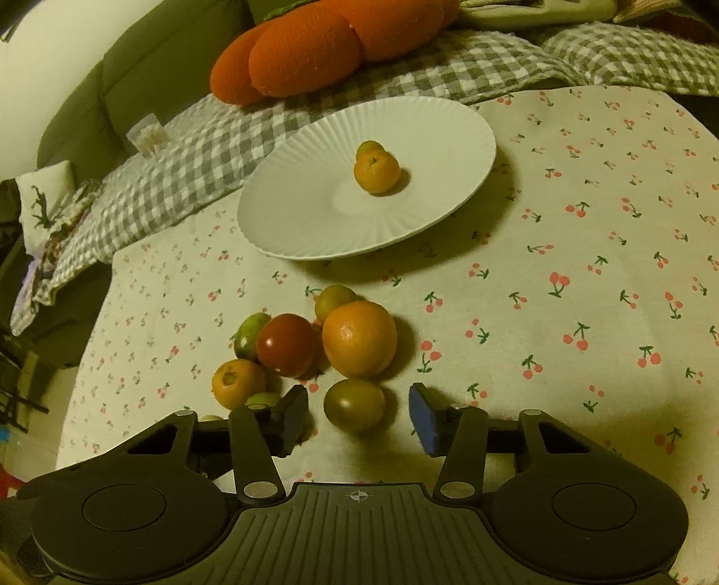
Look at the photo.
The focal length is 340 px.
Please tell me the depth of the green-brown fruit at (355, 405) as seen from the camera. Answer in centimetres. 16.1 centimetres
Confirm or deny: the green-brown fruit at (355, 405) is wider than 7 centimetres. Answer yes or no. no
